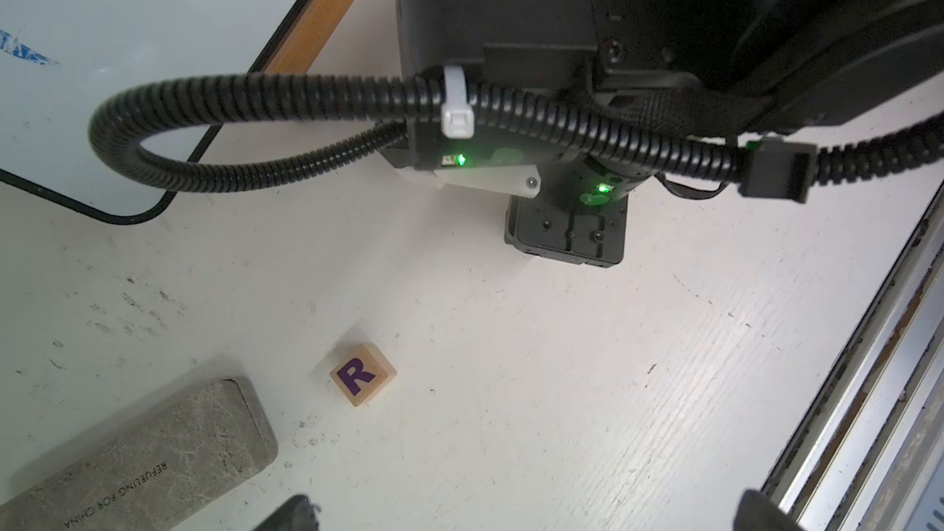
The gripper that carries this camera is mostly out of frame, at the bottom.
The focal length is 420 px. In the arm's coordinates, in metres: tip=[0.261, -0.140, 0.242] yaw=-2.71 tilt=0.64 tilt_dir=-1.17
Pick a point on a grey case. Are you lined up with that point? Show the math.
Grey case: at (128, 491)
Spot straight below the gripper: (521, 400)
Error right in the picture: about -0.253 m
Error up in the picture: about -0.047 m
Picture right, in the arm's axes = (cos(yaw), sin(yaw)) = (cos(-2.71), sin(-2.71)) = (-0.908, -0.418)
Picture up, in the arm's axes = (-sin(yaw), cos(yaw)) = (0.418, -0.908)
Move = error right * picture right + error up * picture up = -0.253 * (-0.908, -0.418) + (-0.047) * (0.418, -0.908) = (0.210, 0.148) m
Goal = tip + move = (0.261, -0.140) + (0.210, 0.148) = (0.471, 0.008) m
Length of the move = sqrt(0.210^2 + 0.148^2) = 0.257 m
Lined up (within 0.02 m)? 0.257 >= 0.02, so no
